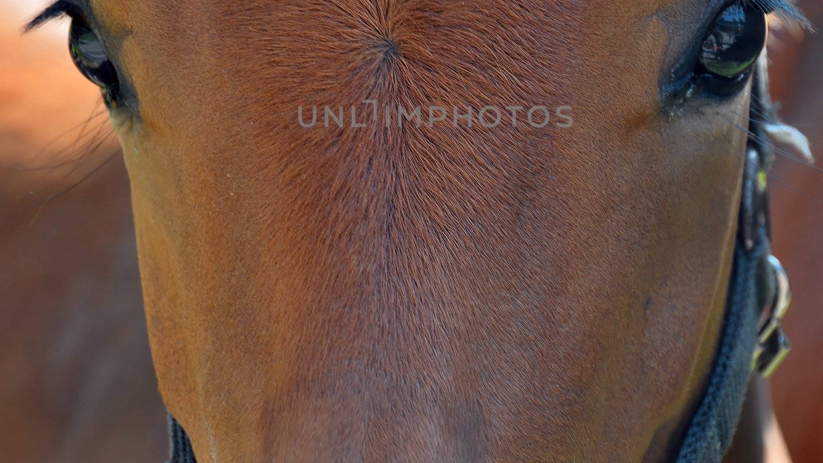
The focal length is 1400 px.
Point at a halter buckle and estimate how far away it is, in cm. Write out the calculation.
Pixel: (773, 324)
Edges: (766, 377), (781, 263)
Size in pixels = √((781 − 766)² + (377 − 263)²) = 115 px
Real size ≈ 4.2 cm
Depth = focal length × real size ÷ size in pixels = 1400 × 4.2 ÷ 115 = 51.1 cm
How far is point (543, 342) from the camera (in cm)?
36.6
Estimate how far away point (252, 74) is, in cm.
37.4
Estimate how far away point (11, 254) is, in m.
0.653
